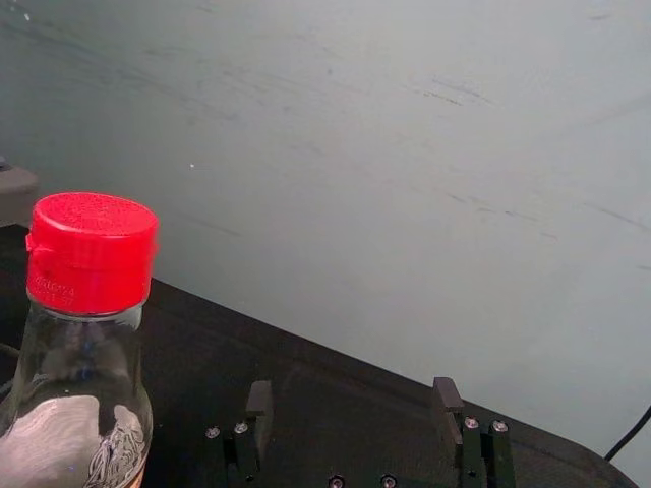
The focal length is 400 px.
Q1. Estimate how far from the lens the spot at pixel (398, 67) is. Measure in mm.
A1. Roughly 574 mm from the viewpoint.

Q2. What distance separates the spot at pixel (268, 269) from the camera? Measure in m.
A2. 0.714 m, roughly.

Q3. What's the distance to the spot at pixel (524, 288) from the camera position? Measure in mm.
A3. Looks like 639 mm.

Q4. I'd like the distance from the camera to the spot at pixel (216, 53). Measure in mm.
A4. The spot at pixel (216, 53) sits about 614 mm away.

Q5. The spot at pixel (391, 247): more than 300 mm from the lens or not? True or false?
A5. true

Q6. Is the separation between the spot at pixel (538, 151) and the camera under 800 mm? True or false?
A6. true

